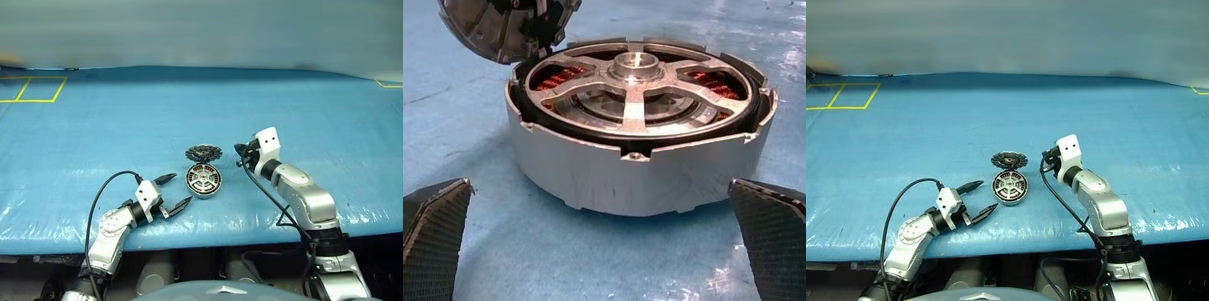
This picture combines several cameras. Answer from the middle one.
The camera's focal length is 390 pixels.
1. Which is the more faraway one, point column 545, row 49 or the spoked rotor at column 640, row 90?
point column 545, row 49
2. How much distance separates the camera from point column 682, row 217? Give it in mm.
132 mm
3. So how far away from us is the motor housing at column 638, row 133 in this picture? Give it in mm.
112 mm
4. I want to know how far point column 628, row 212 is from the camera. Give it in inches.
4.6 in
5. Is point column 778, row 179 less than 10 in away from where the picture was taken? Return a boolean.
true
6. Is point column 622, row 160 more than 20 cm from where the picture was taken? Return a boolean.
false
